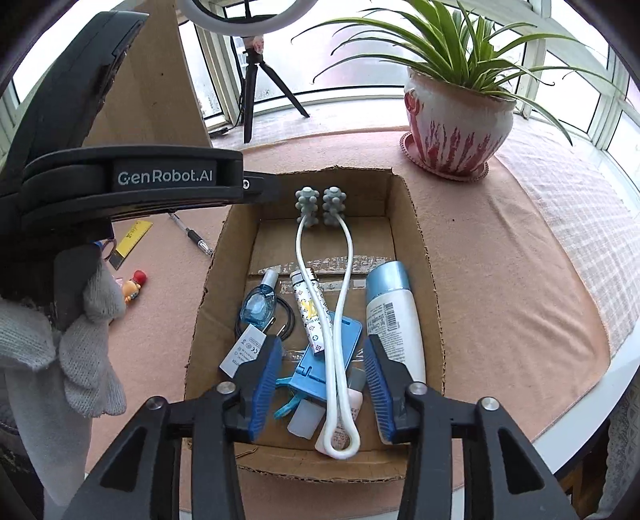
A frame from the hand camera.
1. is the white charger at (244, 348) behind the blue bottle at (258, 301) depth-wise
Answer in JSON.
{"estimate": false}
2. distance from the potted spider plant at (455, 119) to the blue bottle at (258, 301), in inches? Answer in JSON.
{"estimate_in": 11.7}
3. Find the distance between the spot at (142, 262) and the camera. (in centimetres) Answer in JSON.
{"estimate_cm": 29.1}
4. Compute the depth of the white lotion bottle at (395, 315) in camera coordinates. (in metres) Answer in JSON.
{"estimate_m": 0.173}
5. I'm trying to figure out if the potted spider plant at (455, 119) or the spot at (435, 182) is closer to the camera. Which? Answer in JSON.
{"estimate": "potted spider plant at (455, 119)"}
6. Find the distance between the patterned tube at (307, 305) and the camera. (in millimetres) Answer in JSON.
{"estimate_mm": 201}
